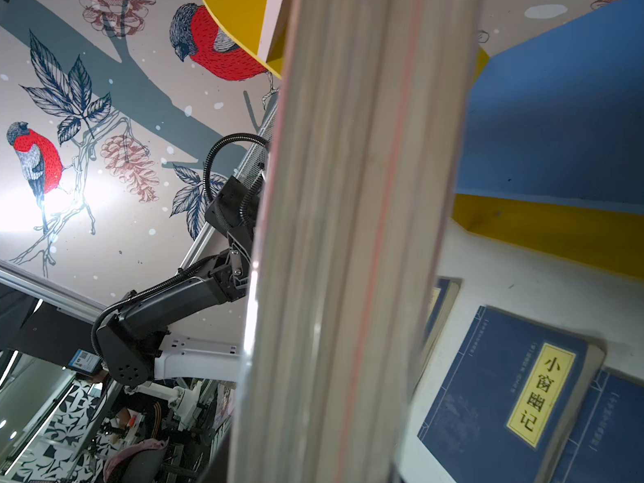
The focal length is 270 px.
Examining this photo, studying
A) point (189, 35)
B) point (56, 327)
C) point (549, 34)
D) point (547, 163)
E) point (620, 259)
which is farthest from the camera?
point (56, 327)

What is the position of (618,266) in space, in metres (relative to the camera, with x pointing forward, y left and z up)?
(0.299, -0.293, -0.023)

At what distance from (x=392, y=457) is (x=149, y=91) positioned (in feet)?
2.678

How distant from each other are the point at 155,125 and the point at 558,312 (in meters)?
0.830

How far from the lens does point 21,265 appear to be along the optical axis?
649 millimetres

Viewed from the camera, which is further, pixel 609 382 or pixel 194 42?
pixel 194 42

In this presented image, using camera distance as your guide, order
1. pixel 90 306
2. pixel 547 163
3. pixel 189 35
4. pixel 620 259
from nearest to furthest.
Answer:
pixel 547 163, pixel 620 259, pixel 189 35, pixel 90 306

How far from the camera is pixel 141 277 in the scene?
73.4 cm

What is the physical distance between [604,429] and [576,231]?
192 millimetres

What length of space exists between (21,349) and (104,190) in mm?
497

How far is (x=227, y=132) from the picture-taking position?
0.702m

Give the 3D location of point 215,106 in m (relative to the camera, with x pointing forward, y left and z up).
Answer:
(0.681, 0.274, 0.323)

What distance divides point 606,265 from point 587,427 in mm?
148

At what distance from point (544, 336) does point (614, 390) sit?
64mm

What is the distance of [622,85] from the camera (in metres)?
0.240

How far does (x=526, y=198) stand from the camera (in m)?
0.268

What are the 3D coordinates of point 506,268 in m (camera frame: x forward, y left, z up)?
(0.404, -0.253, -0.034)

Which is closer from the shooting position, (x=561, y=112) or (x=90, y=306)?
(x=561, y=112)

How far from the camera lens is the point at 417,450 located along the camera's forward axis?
374 mm

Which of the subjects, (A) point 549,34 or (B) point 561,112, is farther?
(A) point 549,34

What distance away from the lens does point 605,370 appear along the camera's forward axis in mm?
277

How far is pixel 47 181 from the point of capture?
0.622 m

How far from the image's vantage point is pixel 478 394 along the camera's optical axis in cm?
34.4
